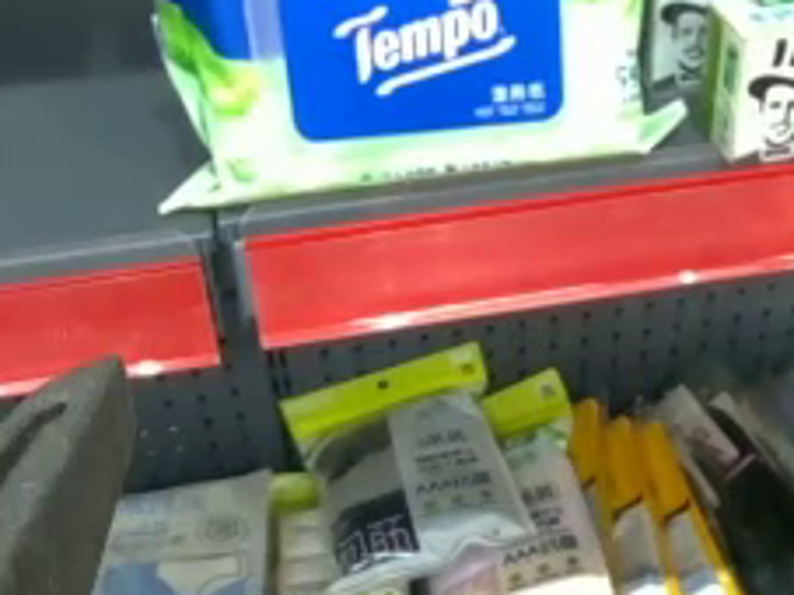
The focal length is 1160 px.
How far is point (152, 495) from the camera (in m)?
0.848
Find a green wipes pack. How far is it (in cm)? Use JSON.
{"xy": [400, 15], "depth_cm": 38.9}
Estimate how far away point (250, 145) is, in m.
0.403
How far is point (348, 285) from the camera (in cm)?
41.8
